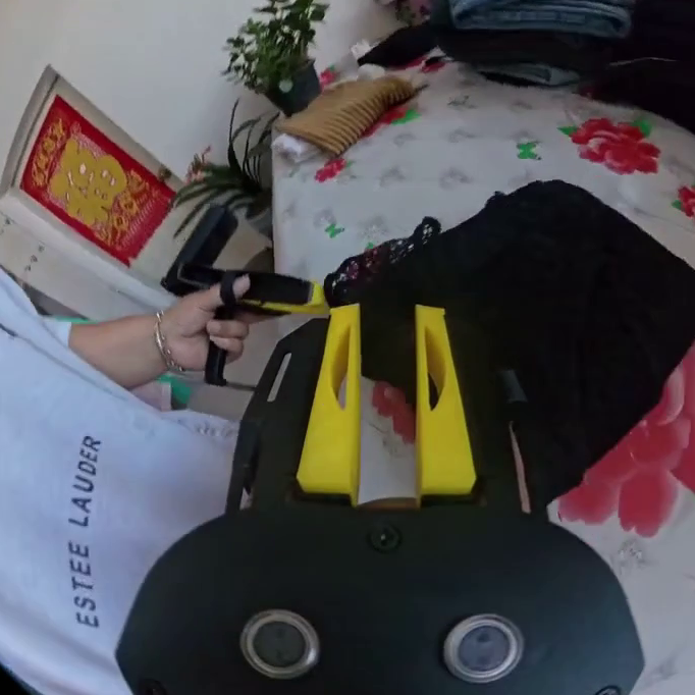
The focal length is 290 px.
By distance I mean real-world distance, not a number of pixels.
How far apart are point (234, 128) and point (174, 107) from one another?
0.374 metres

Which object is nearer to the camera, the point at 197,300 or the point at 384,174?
the point at 197,300

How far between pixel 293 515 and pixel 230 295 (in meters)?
0.240

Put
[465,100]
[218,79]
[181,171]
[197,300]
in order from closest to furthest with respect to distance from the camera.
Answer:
[197,300]
[465,100]
[218,79]
[181,171]

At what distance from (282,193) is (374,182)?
293 mm

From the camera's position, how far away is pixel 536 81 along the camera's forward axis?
1.119ft

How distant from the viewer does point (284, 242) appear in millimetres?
555

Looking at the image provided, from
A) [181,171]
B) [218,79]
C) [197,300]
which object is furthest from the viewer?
[181,171]

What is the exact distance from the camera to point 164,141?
1078 millimetres

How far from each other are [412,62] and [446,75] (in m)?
0.224

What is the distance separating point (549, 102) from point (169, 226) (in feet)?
6.788

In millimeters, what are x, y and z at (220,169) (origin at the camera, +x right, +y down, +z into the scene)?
(-632, -828, 1143)

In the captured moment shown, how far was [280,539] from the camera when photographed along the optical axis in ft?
0.162

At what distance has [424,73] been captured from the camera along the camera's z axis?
1.845 ft

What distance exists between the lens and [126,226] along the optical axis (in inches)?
60.25

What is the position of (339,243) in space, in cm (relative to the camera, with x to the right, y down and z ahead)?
(-1.4, -17.4, 46.1)

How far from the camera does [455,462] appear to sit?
2.52 inches

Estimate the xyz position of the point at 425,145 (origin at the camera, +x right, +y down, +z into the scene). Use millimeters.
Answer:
(143, -382, 446)

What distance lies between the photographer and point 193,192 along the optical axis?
1.176m

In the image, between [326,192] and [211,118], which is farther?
[211,118]

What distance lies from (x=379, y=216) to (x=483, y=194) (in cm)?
17.0

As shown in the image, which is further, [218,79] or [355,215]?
[218,79]

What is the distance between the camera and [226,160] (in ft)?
3.761
